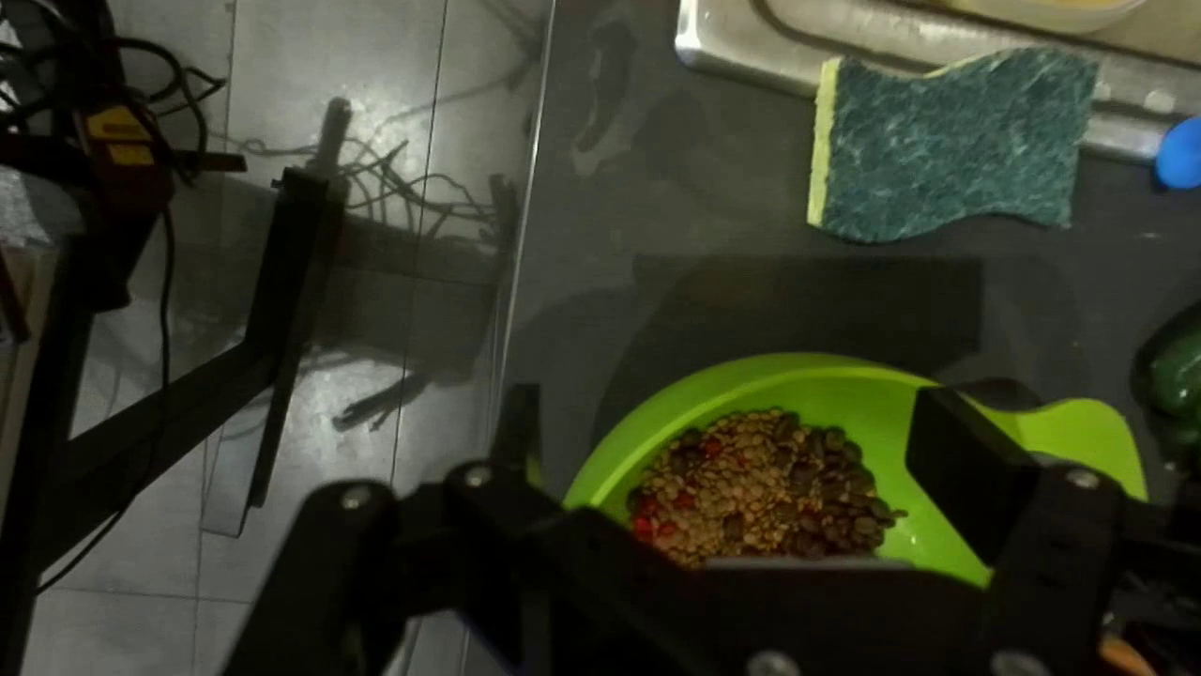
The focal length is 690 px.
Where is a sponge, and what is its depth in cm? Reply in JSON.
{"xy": [944, 146], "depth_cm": 27.3}
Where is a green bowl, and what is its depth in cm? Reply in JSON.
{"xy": [848, 392], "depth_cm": 25.9}
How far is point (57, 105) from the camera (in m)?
0.271
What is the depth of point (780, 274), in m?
0.295
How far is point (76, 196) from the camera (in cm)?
25.7
